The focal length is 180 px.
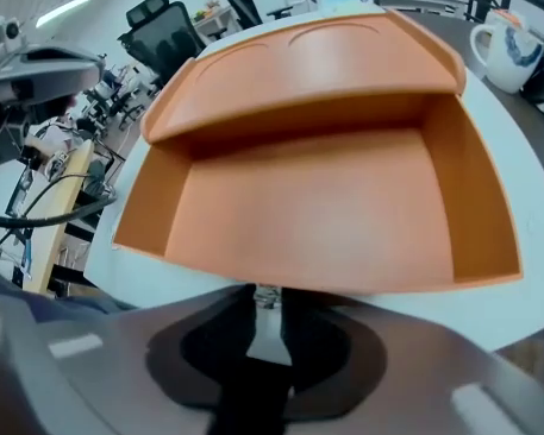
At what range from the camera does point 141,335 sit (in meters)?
0.050

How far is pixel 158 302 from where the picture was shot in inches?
5.99

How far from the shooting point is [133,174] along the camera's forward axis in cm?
25.3

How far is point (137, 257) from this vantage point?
0.182 metres

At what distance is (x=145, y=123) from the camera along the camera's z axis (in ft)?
0.411

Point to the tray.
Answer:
(308, 212)

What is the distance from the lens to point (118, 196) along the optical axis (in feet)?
0.799
